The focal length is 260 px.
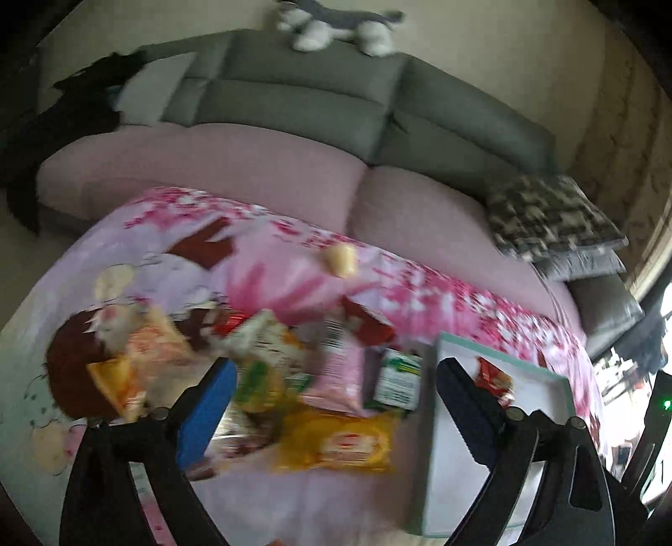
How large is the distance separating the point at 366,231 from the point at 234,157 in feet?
1.296

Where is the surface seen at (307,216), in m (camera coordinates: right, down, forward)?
(-0.051, -0.137, 0.470)

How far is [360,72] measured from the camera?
28.79 inches

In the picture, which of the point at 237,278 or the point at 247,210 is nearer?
the point at 237,278

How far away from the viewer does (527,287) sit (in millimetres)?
490

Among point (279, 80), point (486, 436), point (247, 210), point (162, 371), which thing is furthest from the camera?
point (279, 80)

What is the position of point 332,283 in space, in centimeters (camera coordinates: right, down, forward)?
(-0.3, -0.7, 34.1)

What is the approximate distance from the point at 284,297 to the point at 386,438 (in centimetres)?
19.3

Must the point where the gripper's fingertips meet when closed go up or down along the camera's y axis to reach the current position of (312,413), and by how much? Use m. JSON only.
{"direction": "down", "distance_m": 0.067}

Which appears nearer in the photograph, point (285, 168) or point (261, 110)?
point (285, 168)

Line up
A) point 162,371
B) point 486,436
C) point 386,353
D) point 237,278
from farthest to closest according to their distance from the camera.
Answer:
point 237,278 > point 386,353 > point 162,371 > point 486,436

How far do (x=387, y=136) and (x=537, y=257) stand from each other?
2.199 ft

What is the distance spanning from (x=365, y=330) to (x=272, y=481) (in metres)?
0.166

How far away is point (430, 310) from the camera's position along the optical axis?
1.149 ft

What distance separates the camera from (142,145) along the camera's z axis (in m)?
0.549

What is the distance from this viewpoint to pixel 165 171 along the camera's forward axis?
0.471 meters

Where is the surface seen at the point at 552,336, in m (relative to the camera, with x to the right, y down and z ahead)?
(0.464, 0.100, 0.400)

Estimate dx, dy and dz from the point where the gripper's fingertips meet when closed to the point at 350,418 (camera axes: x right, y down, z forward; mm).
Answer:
(13, 71, 62)

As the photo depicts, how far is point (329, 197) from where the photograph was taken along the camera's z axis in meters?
0.553

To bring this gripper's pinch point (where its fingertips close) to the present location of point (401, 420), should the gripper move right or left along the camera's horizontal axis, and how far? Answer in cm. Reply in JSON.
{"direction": "right", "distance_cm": 6.8}

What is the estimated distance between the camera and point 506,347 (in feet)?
1.109

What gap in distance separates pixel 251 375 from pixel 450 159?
37.74 inches

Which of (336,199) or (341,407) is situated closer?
(341,407)

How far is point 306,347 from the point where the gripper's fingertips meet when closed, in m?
0.125

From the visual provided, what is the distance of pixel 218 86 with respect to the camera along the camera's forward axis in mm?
769

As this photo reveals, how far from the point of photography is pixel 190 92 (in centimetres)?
75.5

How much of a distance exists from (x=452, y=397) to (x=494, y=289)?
455 millimetres
